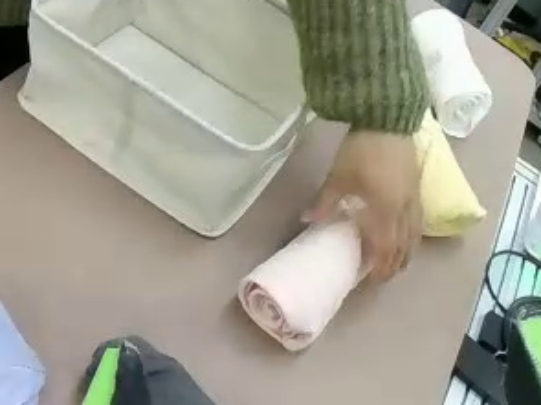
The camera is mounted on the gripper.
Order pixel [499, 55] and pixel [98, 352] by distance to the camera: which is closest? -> pixel [98, 352]
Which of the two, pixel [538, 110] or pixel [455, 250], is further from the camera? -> pixel [538, 110]
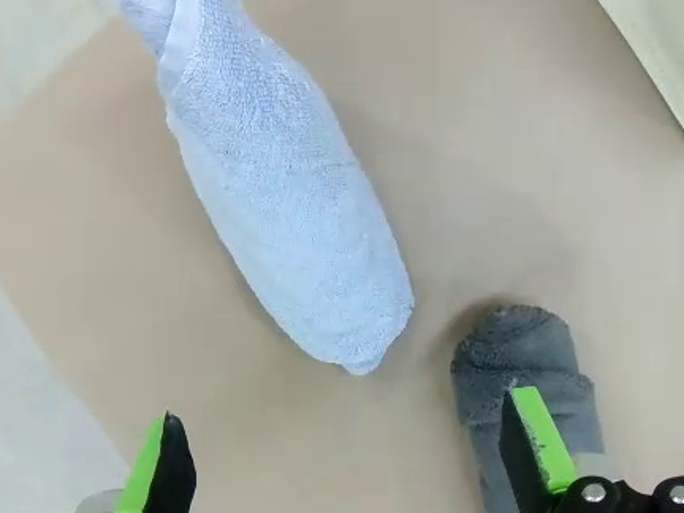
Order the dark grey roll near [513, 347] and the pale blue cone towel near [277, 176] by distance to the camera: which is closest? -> the pale blue cone towel
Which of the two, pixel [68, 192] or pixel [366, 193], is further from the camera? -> pixel [68, 192]
